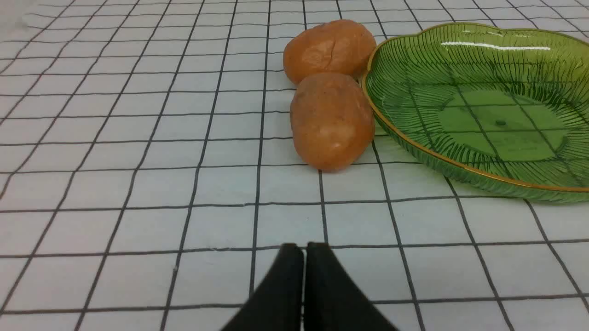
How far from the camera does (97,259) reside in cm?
26.9

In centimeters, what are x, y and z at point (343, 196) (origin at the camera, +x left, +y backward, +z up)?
(-3.5, -30.9, -1.9)

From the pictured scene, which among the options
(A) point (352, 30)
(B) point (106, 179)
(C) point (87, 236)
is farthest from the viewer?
(A) point (352, 30)

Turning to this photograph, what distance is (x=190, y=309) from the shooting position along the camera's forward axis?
0.243 meters

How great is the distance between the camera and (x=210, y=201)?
0.306m

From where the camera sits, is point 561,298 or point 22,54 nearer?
point 561,298

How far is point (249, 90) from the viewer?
415mm

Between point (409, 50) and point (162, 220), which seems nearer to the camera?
point (162, 220)

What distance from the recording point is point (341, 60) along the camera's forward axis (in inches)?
15.19

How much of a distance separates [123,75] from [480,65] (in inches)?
14.49

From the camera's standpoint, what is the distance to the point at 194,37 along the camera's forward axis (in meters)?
0.503

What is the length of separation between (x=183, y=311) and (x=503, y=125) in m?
0.305

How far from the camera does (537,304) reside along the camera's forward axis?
247 millimetres

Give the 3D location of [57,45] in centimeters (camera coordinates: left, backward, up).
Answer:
(27.7, -48.4, 14.6)

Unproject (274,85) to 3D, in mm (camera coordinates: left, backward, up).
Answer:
(22, -423, 87)

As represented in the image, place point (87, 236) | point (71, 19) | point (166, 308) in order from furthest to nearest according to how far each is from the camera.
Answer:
1. point (71, 19)
2. point (87, 236)
3. point (166, 308)

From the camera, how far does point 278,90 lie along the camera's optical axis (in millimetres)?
417

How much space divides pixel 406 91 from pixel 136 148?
0.834ft

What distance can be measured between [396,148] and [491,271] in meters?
0.125

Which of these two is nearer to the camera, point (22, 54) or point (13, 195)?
point (13, 195)

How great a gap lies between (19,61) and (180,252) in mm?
340

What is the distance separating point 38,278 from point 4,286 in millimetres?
20

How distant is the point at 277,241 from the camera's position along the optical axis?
0.279 metres
